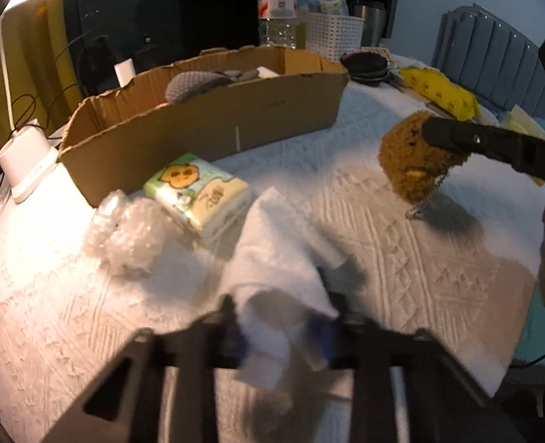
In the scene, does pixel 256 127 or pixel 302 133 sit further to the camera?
pixel 302 133

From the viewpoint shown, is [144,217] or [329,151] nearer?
[144,217]

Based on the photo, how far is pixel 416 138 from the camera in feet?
0.407

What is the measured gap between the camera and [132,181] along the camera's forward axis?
0.544ft

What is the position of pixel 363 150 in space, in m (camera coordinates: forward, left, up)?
(0.206, -0.088, 0.069)

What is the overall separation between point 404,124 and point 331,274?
4.51 inches

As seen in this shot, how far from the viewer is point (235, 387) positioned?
0.311 feet

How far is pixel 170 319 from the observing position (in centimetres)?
11.6

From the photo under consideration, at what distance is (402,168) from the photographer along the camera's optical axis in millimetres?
128

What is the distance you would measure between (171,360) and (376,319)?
0.106m

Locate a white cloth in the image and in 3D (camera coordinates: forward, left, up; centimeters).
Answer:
(280, 245), at (11.0, -0.4, -1.1)

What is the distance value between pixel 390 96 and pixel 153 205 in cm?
36.2

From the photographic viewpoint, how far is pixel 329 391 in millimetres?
92

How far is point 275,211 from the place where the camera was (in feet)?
0.419

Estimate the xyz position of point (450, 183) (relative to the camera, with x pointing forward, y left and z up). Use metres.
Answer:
(0.180, -0.177, 0.037)

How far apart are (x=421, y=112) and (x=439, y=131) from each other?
0.028 m

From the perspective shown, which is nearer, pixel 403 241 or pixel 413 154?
pixel 413 154

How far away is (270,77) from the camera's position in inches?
5.83
